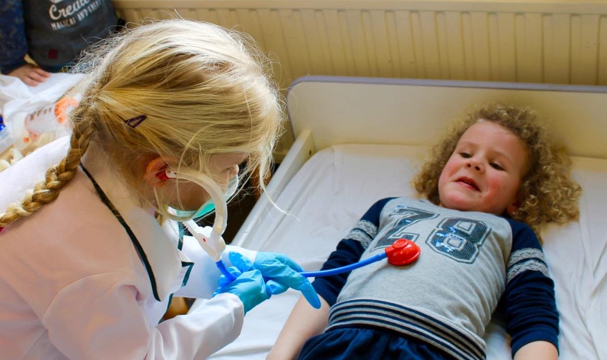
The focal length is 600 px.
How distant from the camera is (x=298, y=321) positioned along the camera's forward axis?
48.2 inches

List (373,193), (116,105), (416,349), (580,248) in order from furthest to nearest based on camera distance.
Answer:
(373,193) → (580,248) → (416,349) → (116,105)

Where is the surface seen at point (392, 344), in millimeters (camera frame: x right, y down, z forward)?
(162, 298, 1077)

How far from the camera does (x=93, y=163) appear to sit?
91 cm

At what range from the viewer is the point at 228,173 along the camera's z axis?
95cm

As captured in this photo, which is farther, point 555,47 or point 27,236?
point 555,47

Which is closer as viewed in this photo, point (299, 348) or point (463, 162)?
point (299, 348)

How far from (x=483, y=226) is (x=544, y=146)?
34 cm

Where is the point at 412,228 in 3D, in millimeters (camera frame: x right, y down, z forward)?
(237, 106, 1295)

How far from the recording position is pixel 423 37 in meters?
1.68

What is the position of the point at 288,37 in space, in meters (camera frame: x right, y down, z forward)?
(-0.05, -0.45, 1.87)

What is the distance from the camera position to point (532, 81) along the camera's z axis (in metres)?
1.65

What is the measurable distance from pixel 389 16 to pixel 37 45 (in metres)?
1.08

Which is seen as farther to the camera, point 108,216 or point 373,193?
point 373,193

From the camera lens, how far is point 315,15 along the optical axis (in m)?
1.77

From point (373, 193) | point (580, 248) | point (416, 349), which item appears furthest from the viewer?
point (373, 193)

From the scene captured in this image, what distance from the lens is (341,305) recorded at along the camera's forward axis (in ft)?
3.87

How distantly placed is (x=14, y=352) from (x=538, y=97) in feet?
4.32

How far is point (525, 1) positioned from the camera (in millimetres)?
1494

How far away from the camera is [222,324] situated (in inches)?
40.5

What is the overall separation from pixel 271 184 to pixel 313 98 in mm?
315

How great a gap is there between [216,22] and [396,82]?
651mm

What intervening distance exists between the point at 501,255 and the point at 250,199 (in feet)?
3.60
